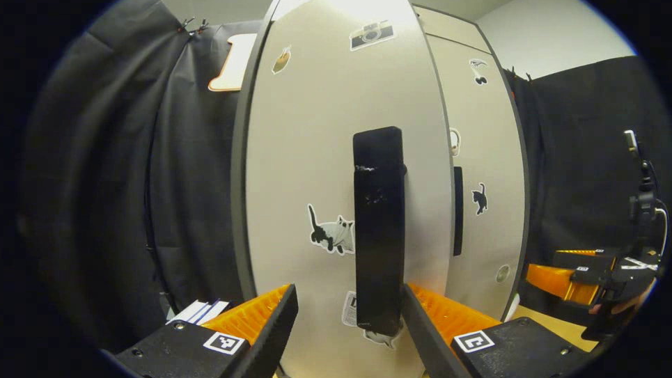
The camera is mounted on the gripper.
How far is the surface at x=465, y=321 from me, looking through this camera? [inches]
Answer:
approx. 3.0 in
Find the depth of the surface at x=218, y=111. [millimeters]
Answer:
approx. 602 mm
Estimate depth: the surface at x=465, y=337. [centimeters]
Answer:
approx. 5.8 cm
